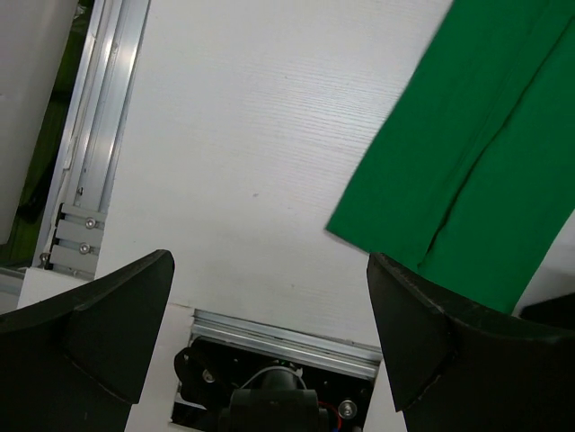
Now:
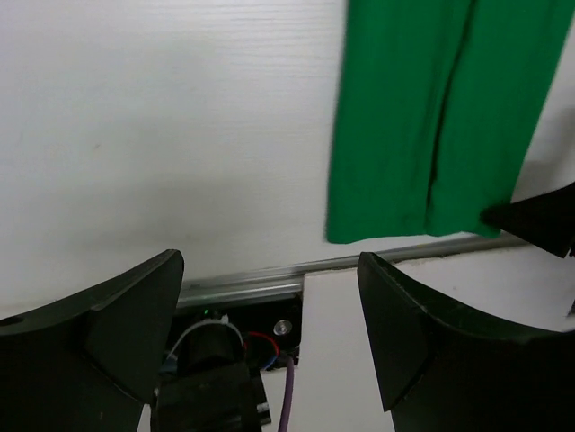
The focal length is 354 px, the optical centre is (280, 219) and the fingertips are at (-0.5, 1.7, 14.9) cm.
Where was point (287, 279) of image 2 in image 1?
[363, 361]
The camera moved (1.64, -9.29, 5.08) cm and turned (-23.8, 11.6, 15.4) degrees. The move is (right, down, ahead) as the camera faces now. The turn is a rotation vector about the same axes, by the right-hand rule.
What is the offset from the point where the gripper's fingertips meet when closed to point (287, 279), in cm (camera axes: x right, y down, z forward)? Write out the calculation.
In image 1: (363, 361)
Lens distortion: small
Without the rotation = (363, 361) rotated by (23.8, -11.6, -15.4) degrees = (299, 191)
Disparity in y = 191 - 279 = -88 px
Pixels from centre = 191 - 219 = -28 px
Depth = (focal length × move down - pixels from centre × move ahead) / disparity = (354 × (-9.29) - (-28) × 5.08) / (-88) = (-3288.66 - (-142.24)) / (-88) = -3146.42 / (-88) = 35.8 cm
Right of the camera = (x - centre x) × depth / focal length = (287 - 280) × 35.8 / 354 = 0.7 cm
Down from the camera = (y - centre y) × depth / focal length = (279 - 219) × 35.8 / 354 = 6.1 cm
Offset = (right, down, depth) - fingertips = (0.7, 6.1, 35.8) - (-0.5, 1.7, 14.9) = (1.2, 4.4, 20.9) cm
Between the fingers? no
